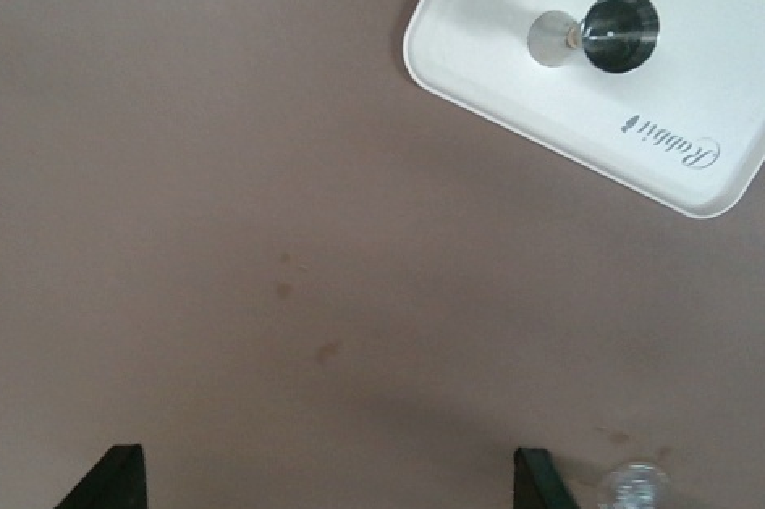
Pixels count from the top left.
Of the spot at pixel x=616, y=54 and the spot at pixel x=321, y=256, the spot at pixel x=321, y=256 is lower.
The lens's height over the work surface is 492 mm.
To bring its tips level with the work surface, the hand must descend 355 mm.
